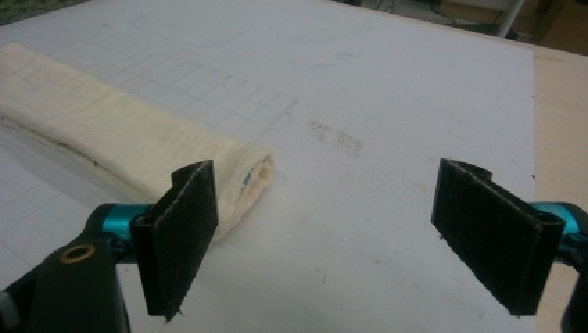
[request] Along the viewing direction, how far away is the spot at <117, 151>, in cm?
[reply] Approximately 19.4 cm.
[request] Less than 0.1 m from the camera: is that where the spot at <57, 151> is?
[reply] no
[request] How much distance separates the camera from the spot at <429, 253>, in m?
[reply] Roughly 0.175 m from the viewpoint.
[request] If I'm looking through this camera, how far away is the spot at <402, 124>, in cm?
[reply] The depth is 26.0 cm.
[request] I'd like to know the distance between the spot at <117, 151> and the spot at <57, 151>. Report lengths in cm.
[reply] Estimated: 6.8 cm.
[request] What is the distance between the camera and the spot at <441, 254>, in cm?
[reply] I'd say 17.5 cm.
